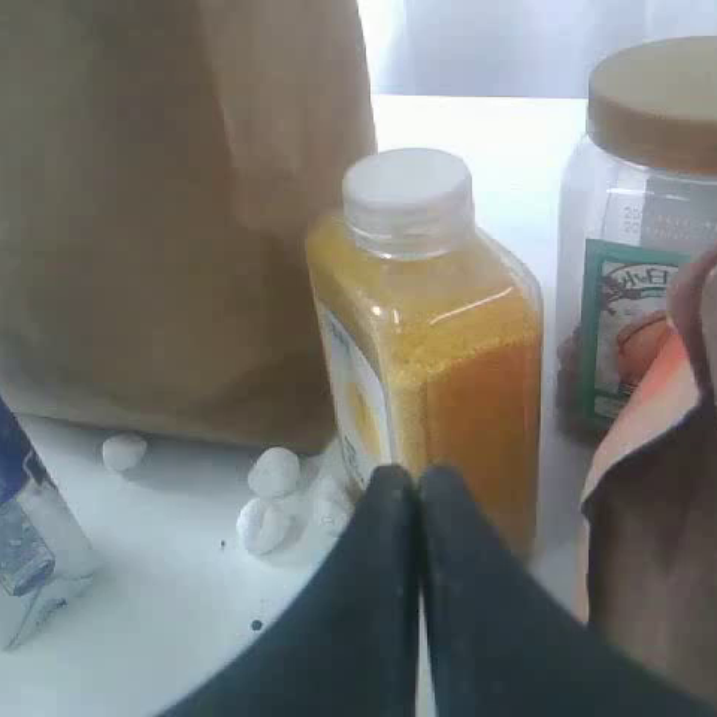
To drag the gold-lidded jar away from the centre of the photo, which way should it be pulled, left or right?
Answer:
right
The arm nudges the gold-lidded jar directly toward the yellow-grain bottle located at <427, 335>. In which image direction does the gold-lidded jar move, left or right?
Answer:
left
